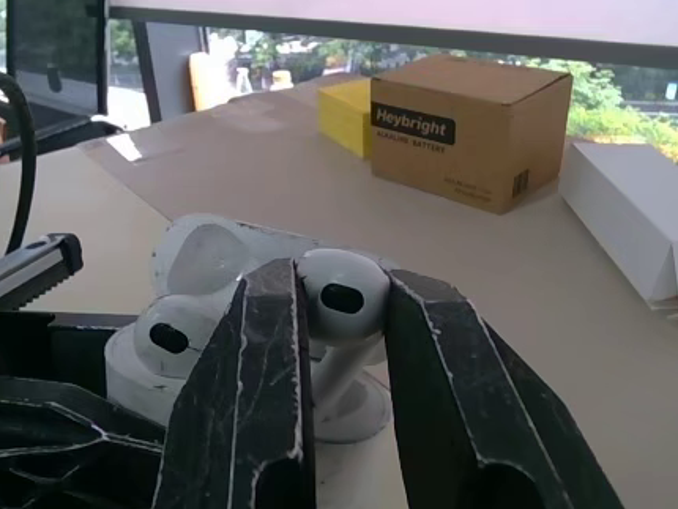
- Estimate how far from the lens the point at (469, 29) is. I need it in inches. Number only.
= 32.7
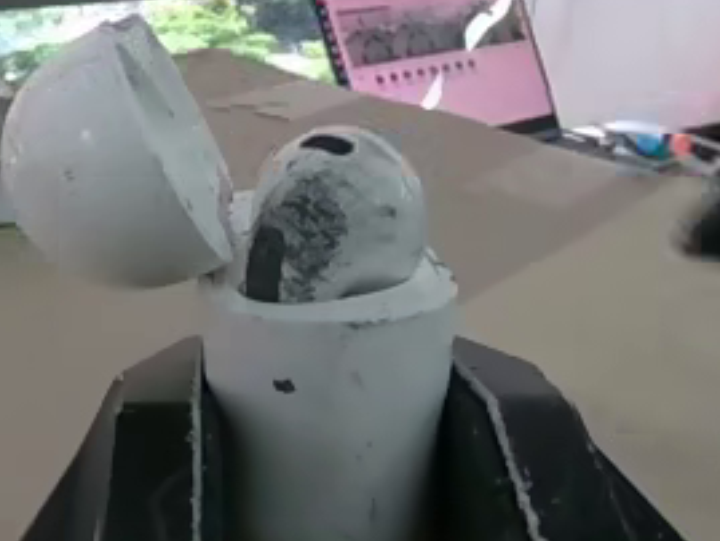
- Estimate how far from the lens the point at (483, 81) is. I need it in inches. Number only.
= 45.0
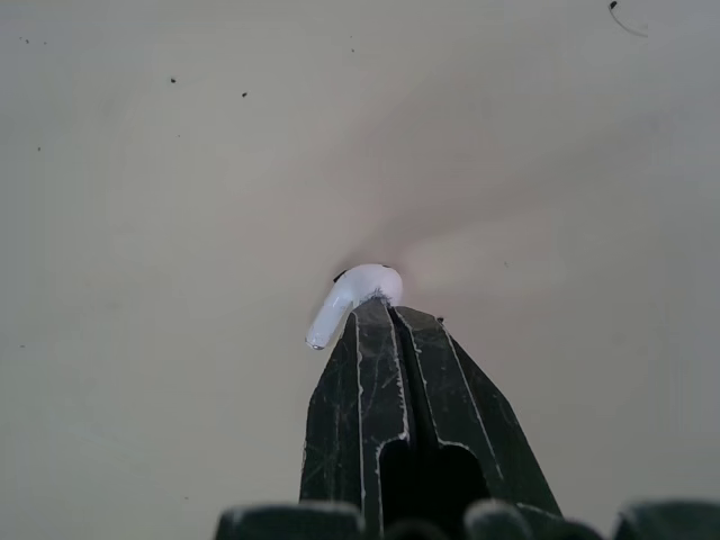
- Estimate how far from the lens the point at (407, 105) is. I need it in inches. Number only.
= 4.2
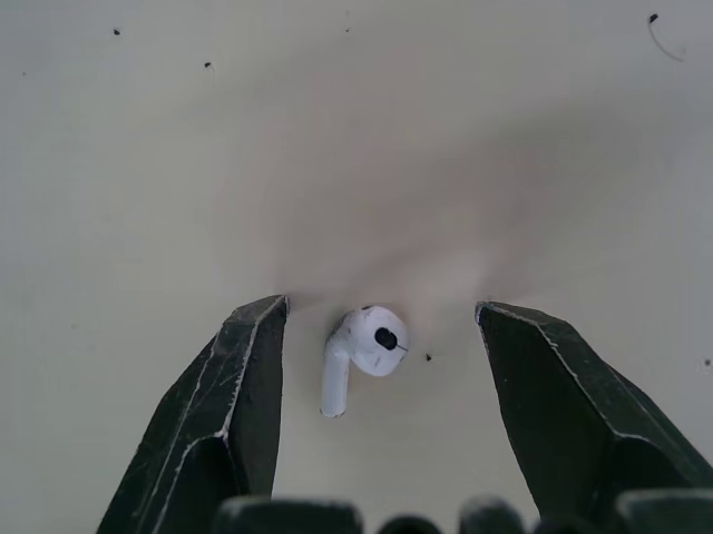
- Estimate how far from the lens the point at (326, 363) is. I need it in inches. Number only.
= 4.3
